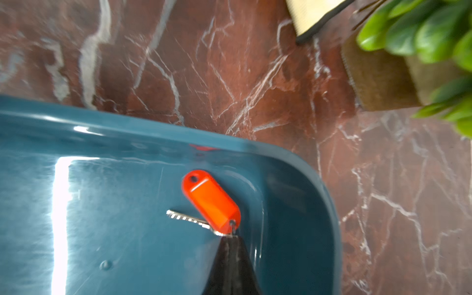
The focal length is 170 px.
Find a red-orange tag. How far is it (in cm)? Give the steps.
Location: (210, 200)
Opposite edges: (188, 173), (235, 229)
Size in pixels = √((235 − 188)² + (229 − 173)²) = 73 px
Physical size ≈ 5.0 cm
Depth = focal length × physical size / size in pixels = 170 × 5.0 / 73 = 11.6 cm
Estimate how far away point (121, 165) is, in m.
0.111
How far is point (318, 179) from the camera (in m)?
0.081
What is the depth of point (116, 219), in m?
0.110
